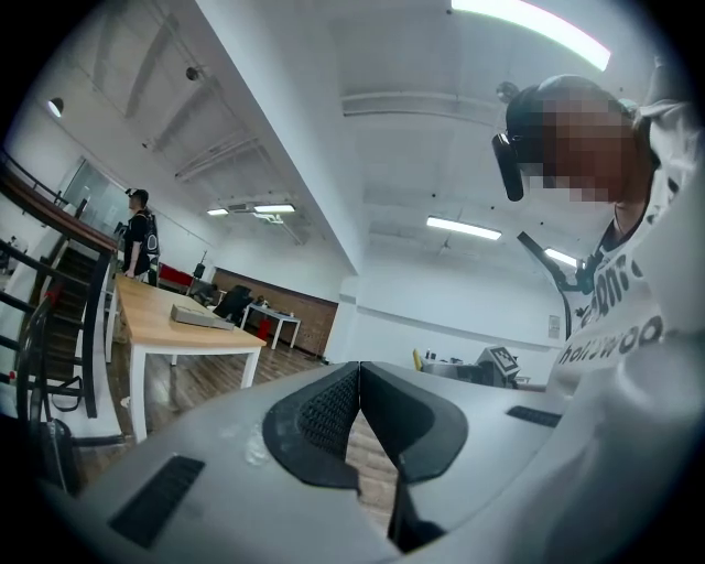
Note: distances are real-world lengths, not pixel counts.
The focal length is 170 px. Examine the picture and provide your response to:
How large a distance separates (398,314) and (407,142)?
9.139 feet

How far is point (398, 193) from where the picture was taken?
2522 millimetres

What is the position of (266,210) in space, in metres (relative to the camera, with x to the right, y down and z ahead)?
(-1.813, -1.429, 2.984)

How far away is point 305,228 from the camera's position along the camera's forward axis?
3.93 metres

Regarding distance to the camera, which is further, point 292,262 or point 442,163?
point 292,262

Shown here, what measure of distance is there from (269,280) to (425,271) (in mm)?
3676

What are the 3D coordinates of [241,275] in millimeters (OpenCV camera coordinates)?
(-3242, -168, 4208)

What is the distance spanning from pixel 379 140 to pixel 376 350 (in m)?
3.43

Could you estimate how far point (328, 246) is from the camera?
3.92 metres

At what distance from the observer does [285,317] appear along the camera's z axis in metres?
3.18

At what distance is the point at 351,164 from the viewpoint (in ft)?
6.69

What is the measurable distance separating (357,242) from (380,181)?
1.11 m

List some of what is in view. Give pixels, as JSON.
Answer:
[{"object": "wooden table", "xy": [165, 329]}, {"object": "person", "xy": [140, 235]}]

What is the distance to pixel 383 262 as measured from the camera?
11.364 ft

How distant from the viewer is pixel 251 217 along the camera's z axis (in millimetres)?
3916

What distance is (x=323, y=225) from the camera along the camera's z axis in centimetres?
194.0

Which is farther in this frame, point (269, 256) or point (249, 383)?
point (269, 256)
